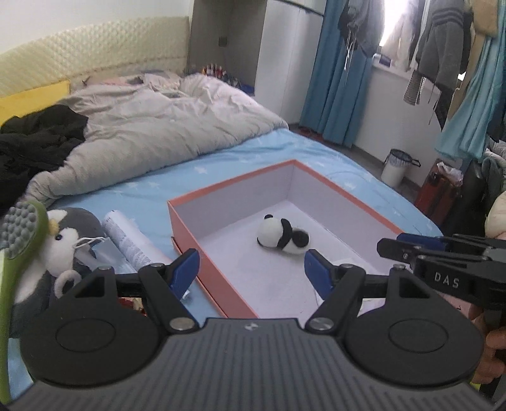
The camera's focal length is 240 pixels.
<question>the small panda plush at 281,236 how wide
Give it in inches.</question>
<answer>Approximately 2.4 inches.</answer>
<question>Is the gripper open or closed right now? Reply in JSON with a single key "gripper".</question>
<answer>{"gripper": "open"}</answer>
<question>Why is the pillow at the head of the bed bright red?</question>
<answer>It isn't red; the pillow-like item at the head of the bed is yellow.</answer>
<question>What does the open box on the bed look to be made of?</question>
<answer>It seems to be made of cardboard.</answer>
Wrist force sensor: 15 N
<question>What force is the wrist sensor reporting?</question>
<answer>The wrist sensor is reporting 15 N.</answer>
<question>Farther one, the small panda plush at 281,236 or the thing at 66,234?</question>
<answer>The small panda plush.</answer>
